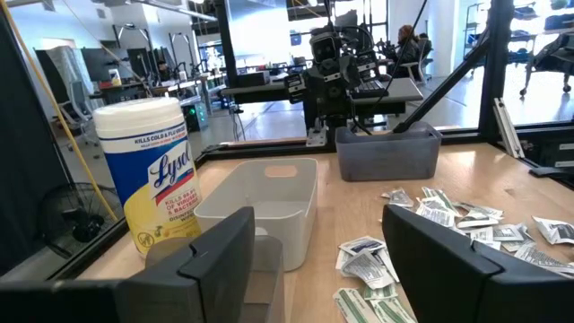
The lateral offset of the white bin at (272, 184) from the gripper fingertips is four centimetres to the left.
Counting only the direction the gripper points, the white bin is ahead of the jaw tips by thirty-seven centimetres.
